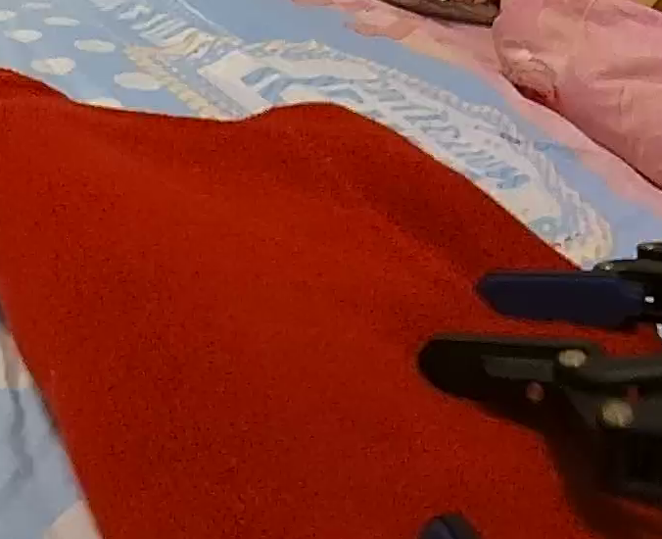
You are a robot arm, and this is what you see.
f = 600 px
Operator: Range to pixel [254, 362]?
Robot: 5.4 inches
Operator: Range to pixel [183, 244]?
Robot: 6.3 inches
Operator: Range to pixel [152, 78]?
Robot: 14.3 inches
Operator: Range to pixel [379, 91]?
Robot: 19.0 inches
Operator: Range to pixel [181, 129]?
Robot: 9.1 inches
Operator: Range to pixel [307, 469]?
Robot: 4.9 inches
